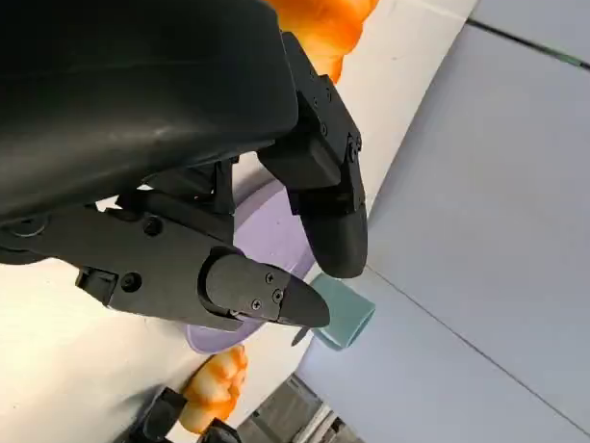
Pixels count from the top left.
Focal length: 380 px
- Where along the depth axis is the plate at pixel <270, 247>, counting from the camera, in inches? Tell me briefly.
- Estimated at 14.7in.
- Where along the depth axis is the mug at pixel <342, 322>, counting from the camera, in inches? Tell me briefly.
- Estimated at 20.6in.
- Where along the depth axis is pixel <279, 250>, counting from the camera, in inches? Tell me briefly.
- Estimated at 15.3in.
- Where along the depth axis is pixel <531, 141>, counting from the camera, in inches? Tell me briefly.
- Estimated at 17.9in.
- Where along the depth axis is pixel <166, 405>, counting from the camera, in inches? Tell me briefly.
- Estimated at 14.6in.
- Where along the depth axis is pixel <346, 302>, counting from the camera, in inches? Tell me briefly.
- Estimated at 21.2in.
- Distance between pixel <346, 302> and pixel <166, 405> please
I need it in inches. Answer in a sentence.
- It comes to 10.6in.
